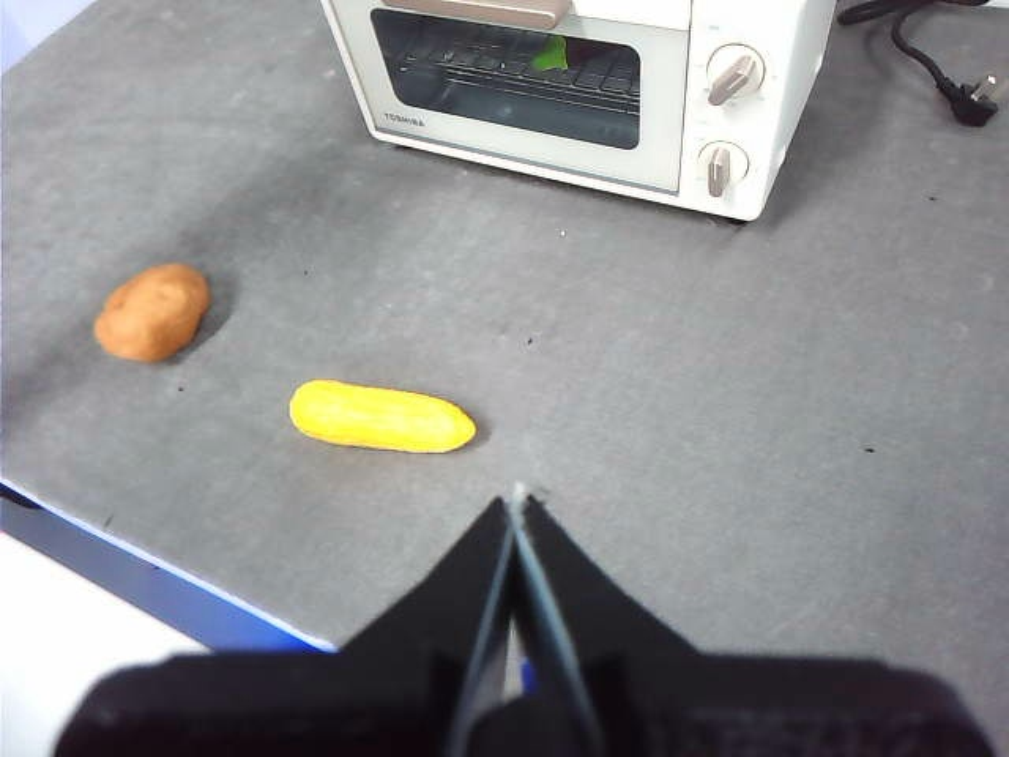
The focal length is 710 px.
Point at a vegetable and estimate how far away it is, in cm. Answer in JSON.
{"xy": [331, 410], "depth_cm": 49.5}
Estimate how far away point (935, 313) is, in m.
0.524
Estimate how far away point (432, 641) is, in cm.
8.1
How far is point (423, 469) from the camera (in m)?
0.505
